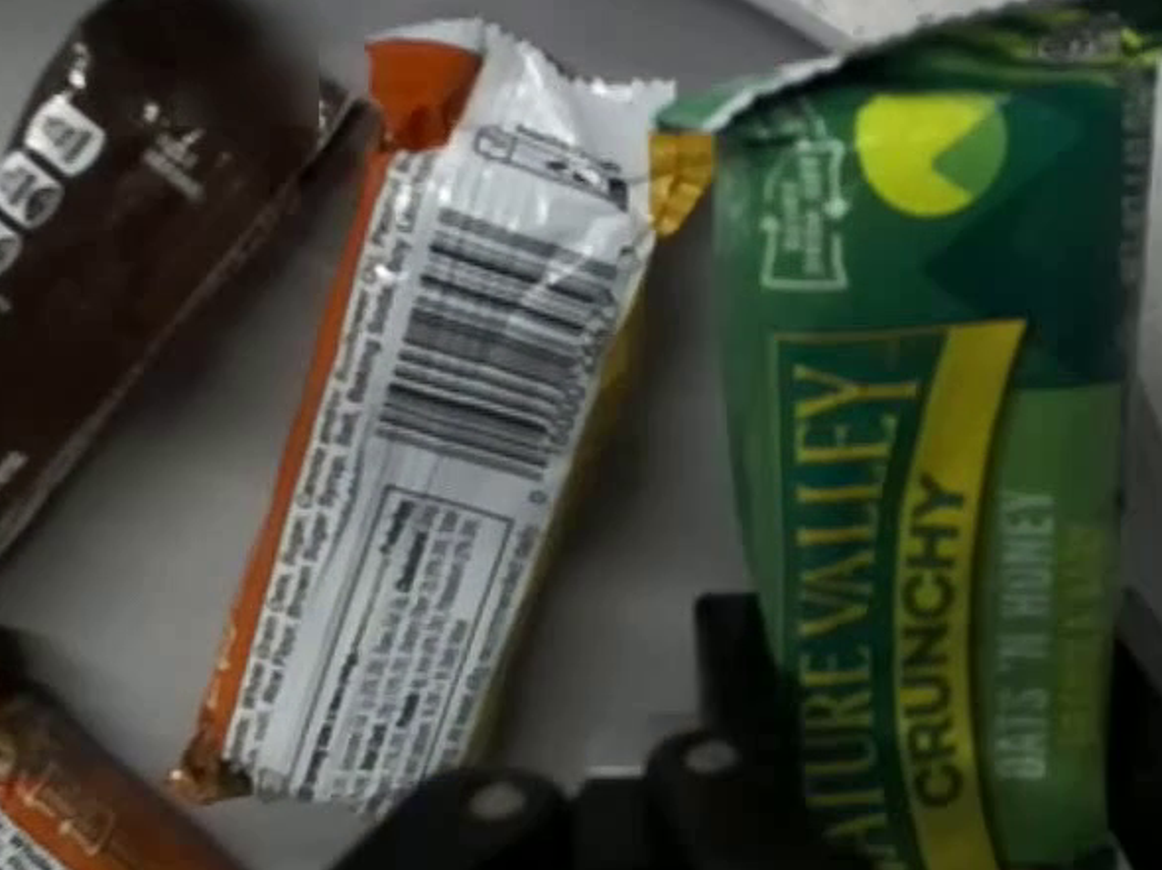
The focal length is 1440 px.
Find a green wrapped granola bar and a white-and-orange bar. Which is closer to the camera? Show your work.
Green wrapped granola bar: pixel (934, 349), depth ≈ 13.3 cm
White-and-orange bar: pixel (471, 428), depth ≈ 19.0 cm
Depths: 13.3 < 19.0
Closer to the camera: green wrapped granola bar
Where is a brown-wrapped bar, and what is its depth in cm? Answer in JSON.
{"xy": [18, 349], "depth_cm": 18.3}
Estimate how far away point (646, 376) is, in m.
0.214
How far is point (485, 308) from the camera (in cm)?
18.5
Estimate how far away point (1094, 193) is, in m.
0.128
